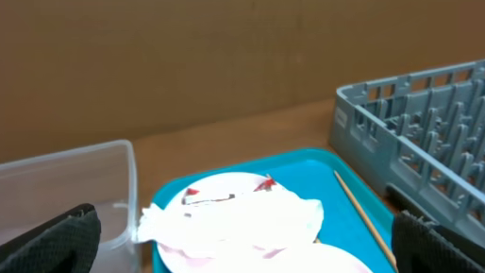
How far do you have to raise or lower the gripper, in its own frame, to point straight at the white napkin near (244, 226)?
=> down: 214 millimetres
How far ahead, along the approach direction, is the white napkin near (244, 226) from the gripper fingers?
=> 201 millimetres
